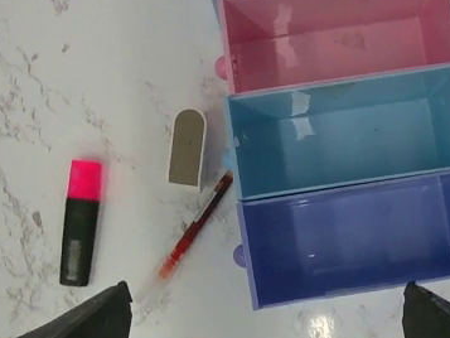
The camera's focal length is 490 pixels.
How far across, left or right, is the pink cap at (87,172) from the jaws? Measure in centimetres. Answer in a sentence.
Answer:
Centering the tool tip on the pink cap at (87,172) calls for a sideways translation of 14.8 centimeters to the left.
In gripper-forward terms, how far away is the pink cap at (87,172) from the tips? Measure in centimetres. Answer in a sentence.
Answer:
The pink cap at (87,172) lies ahead of the gripper tips, along the gripper axis, by 21.8 centimeters.
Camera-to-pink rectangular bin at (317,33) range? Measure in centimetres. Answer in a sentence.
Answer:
From the lens, the pink rectangular bin at (317,33) is about 42.3 centimeters away.
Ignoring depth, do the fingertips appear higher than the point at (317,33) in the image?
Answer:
No.
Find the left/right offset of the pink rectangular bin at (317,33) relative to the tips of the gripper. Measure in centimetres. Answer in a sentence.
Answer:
Centering the tool tip on the pink rectangular bin at (317,33) calls for a sideways translation of 4.3 centimeters to the right.
